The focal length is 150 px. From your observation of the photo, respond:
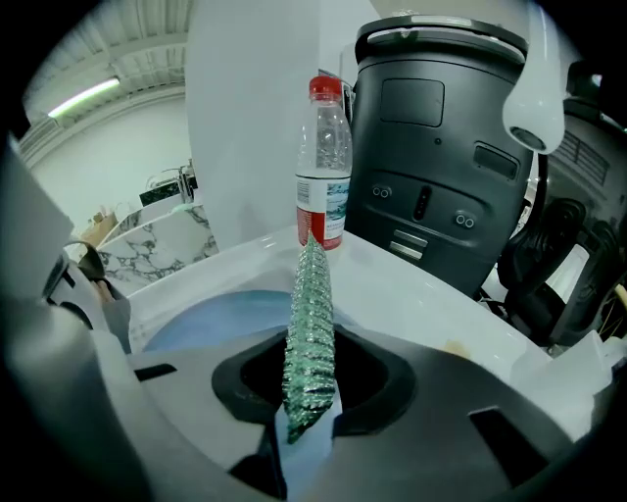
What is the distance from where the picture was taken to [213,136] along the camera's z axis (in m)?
0.163

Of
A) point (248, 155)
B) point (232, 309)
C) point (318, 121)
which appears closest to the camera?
point (318, 121)

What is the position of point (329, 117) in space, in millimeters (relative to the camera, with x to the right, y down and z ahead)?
(14, -132, 115)

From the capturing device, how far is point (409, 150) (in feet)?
0.955

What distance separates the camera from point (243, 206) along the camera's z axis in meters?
0.255

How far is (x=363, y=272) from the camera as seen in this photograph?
0.652ft

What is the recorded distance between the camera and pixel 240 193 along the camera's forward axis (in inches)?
9.43

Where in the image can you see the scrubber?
(308, 323)

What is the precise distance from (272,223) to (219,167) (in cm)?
15.3

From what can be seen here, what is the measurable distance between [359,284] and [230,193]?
25.5 cm

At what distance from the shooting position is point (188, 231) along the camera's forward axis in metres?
0.421

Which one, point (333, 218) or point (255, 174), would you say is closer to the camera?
point (333, 218)

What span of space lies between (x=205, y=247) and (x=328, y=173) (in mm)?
560

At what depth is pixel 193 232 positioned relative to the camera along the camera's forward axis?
43.5 cm

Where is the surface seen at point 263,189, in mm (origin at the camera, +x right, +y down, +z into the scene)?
(-101, -120, 264)

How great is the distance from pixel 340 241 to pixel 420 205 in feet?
0.964

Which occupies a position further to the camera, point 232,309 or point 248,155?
point 248,155

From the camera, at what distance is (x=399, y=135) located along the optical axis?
0.289 meters
